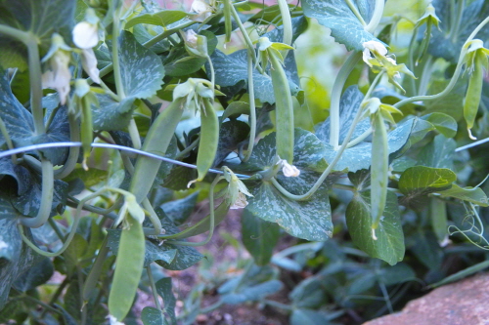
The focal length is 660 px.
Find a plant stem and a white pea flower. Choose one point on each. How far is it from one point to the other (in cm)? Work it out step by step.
Plant stem: pixel (250, 106), depth ≈ 38.8 cm
White pea flower: pixel (58, 67), depth ≈ 31.8 cm
Offset across the image ≈ 9.4 cm
Depth offset = 38.8 - 31.8 = 7.0 cm
Total distance = √(offset across the image² + depth offset²) = √(9.4² + 7.0²) = 11.7 cm
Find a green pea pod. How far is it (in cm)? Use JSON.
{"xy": [378, 169], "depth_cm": 33.8}
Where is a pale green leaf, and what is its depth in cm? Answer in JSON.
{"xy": [382, 232], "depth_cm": 42.6}
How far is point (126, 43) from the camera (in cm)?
37.6
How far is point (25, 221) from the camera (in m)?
0.365
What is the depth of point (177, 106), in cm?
35.1
